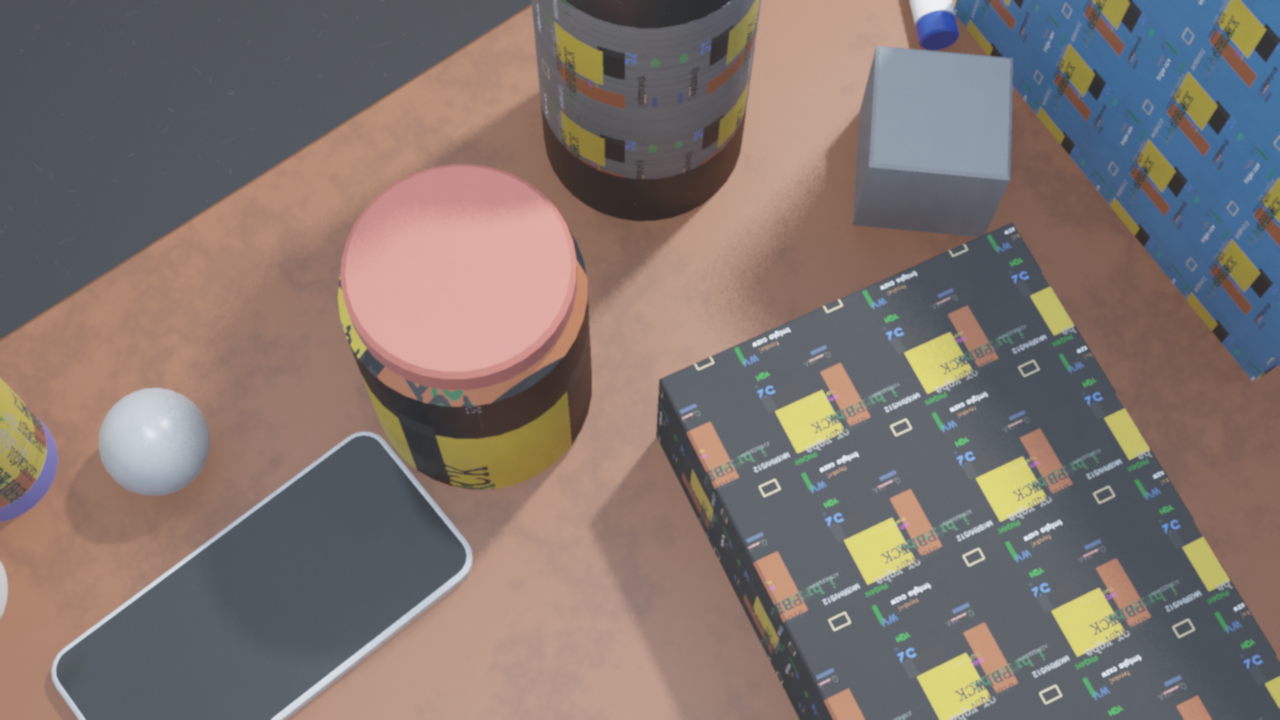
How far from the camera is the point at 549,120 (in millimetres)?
719

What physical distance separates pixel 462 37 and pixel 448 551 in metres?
0.887

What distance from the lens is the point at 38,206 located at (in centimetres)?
143.9

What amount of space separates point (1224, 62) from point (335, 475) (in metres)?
0.375

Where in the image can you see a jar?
(469,324)

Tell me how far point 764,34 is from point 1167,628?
0.323m

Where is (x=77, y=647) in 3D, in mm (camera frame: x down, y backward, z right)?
(112, -676, -219)

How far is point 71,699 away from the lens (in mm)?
669

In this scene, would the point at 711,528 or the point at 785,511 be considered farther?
the point at 711,528

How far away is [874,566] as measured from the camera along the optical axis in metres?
0.629

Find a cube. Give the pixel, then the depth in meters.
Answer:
(933, 141), 0.705 meters

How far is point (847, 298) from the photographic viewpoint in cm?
66.7

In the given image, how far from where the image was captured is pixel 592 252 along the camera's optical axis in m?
0.748

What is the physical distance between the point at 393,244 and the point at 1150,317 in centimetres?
33.0

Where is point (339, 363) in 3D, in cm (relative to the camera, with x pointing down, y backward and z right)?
(0.1, -72.9, -12.6)

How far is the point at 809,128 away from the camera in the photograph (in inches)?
30.35

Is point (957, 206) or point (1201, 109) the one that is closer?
point (1201, 109)

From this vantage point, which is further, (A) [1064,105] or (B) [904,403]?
(A) [1064,105]

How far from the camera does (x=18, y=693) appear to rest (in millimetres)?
678
